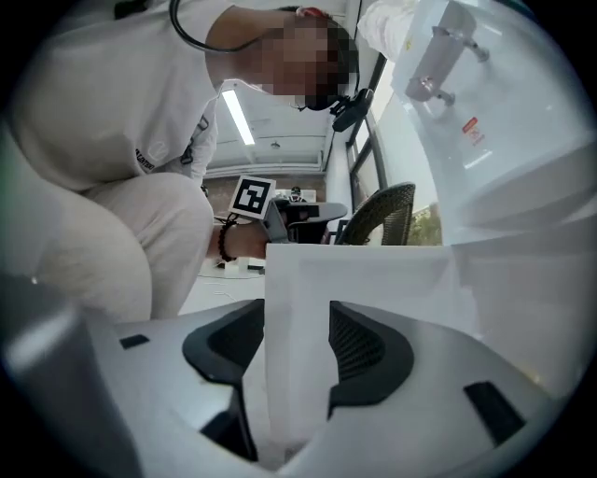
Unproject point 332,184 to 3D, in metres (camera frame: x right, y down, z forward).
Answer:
(0.648, -1.004, 2.672)

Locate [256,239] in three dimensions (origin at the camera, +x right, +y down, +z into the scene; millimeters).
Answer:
(-73, 8, 229)

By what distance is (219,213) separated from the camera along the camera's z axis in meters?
3.29

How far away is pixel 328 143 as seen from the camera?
2.53 m

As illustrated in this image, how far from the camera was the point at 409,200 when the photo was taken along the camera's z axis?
16.51 inches

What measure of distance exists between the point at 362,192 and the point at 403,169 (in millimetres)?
1059

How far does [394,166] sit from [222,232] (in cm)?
157.1

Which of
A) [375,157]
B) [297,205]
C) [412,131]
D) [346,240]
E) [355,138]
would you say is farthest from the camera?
[355,138]

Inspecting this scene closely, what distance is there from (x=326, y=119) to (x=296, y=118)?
54.2 centimetres

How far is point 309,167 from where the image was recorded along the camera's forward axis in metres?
3.09

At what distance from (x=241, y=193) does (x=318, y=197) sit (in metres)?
3.23

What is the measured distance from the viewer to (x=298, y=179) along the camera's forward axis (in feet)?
11.10

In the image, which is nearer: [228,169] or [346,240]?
[346,240]

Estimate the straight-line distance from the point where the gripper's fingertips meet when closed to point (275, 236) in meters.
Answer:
0.12

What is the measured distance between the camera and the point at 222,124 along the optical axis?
6.661 feet

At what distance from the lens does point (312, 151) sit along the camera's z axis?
9.940ft

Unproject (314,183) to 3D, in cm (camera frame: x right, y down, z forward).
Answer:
(36.8, -127.2, 335.3)

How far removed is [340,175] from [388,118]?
123.4cm

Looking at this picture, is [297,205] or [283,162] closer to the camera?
[297,205]

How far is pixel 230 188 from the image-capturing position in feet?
11.02

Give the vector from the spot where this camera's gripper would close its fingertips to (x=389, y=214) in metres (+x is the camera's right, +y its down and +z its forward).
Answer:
(0.282, -0.116, 0.282)

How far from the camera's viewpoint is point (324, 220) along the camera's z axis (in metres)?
0.23

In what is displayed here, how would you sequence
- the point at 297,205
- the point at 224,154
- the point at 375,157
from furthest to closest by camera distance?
the point at 224,154, the point at 375,157, the point at 297,205

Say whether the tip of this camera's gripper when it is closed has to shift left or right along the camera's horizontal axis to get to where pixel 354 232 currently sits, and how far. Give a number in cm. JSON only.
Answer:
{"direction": "right", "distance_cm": 17.0}

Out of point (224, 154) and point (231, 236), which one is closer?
point (231, 236)
